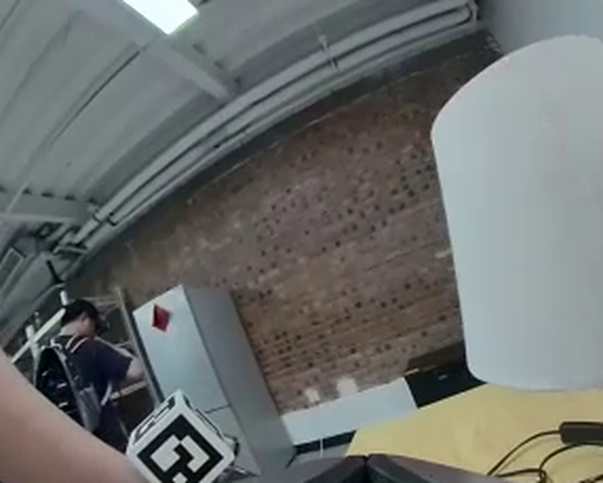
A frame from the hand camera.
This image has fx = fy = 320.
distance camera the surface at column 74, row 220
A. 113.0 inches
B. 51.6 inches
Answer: A
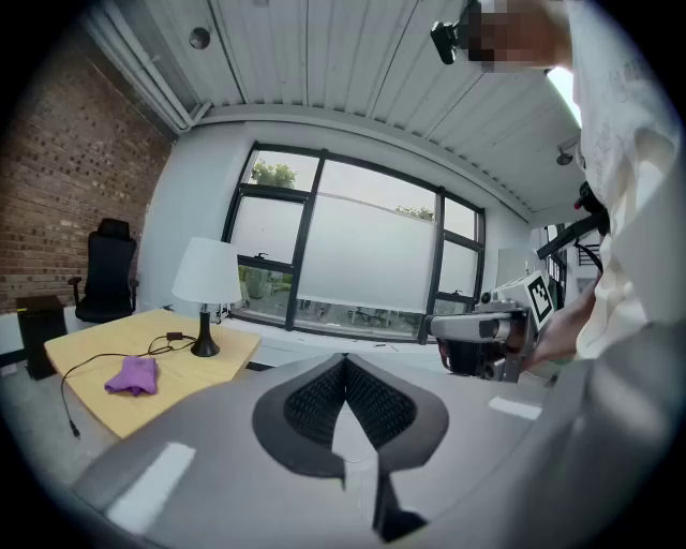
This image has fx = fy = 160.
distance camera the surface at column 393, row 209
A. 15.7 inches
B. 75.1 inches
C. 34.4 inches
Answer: B
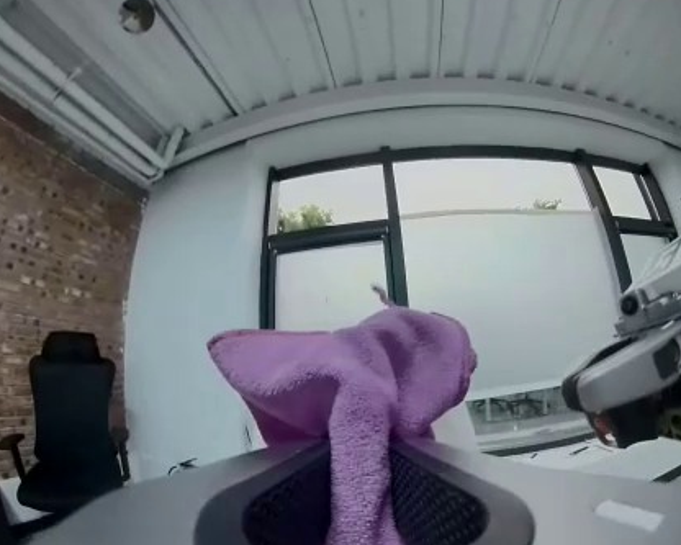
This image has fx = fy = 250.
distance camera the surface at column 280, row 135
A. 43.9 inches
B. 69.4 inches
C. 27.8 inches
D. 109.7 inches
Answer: B
